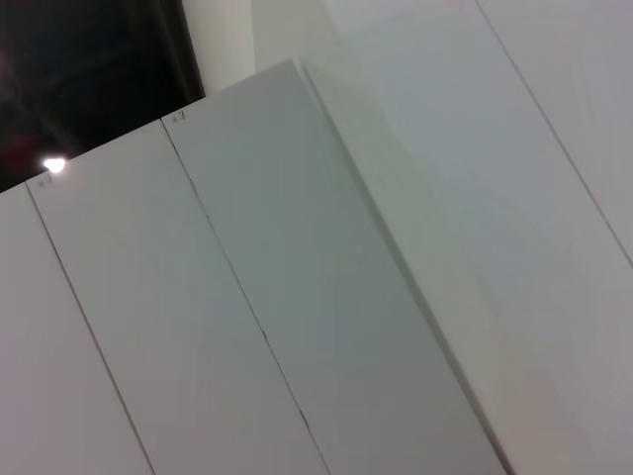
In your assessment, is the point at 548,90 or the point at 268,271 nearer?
the point at 548,90

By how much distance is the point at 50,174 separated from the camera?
5.036 ft

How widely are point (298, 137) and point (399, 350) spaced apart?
1.937 ft

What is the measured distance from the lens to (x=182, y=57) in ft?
11.821

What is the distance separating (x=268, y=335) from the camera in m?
1.452

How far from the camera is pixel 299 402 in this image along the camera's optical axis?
1427 mm

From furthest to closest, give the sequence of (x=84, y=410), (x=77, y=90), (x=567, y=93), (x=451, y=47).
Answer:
(x=77, y=90), (x=84, y=410), (x=451, y=47), (x=567, y=93)

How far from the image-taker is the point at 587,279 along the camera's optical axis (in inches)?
27.29

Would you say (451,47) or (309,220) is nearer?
(451,47)

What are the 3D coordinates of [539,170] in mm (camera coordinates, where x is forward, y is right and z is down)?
(684, 246, -79)

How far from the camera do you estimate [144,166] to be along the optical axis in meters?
1.531

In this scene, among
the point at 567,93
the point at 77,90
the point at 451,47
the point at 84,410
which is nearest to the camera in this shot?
the point at 567,93

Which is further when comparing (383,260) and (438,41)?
(383,260)

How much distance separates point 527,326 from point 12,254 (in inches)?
48.51

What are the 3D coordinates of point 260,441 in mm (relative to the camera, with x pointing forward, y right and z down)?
(1415, -147, 474)

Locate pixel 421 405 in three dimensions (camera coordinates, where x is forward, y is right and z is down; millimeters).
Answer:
(1416, 233, 389)

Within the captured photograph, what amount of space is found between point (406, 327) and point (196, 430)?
556mm

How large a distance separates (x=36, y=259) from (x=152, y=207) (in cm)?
31.0

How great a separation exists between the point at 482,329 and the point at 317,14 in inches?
27.99

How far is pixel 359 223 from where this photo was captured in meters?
1.487

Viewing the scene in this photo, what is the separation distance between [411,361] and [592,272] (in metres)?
0.800

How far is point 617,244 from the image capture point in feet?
2.027

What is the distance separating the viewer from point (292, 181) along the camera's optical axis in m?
1.509
